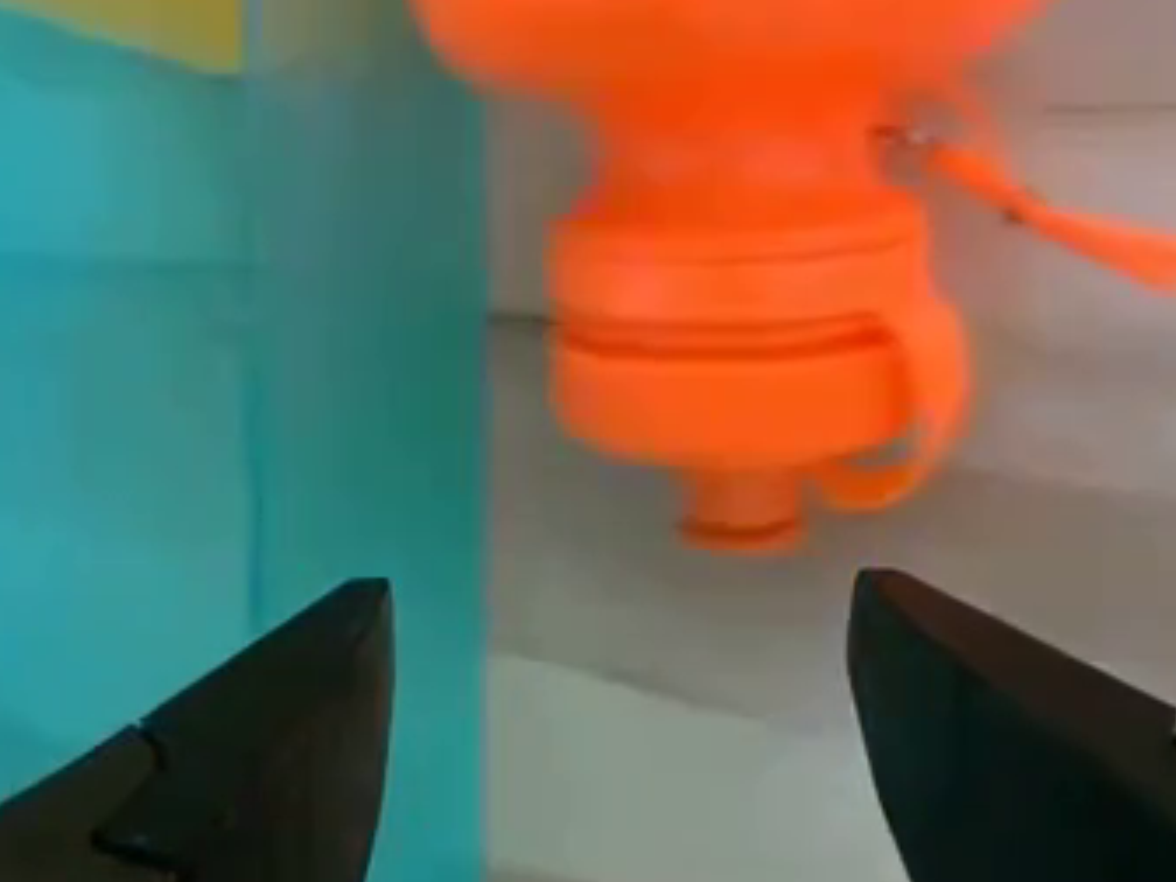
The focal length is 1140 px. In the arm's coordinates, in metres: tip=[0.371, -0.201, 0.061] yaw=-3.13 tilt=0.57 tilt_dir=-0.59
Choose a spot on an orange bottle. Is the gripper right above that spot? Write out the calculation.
Orange bottle: at (736, 33)
Where the gripper would land: (814, 559)
Error right in the image ~ 0.005 m, ignoring height (the point only appears left of the landing spot because of the viewpoint)
Error up in the image ~ 0.060 m
Image right, in the arm's axes = (cos(yaw), sin(yaw)) = (cos(-3.13), sin(-3.13)) = (-1.000, -0.012)
Image up, in the arm's axes = (-sin(yaw), cos(yaw)) = (0.012, -1.000)
Move = error right * image right + error up * image up = 0.005 * (-1.000, -0.012) + 0.060 * (0.012, -1.000) = (-0.004, -0.060) m
Target = tip + move = (0.371, -0.201) + (-0.004, -0.060) = (0.367, -0.261) m
Distance to move = sqrt((-0.004)**2 + (-0.060)**2) = 0.060 m
Lined up (within 0.02 m)? 0.060 >= 0.02, so no
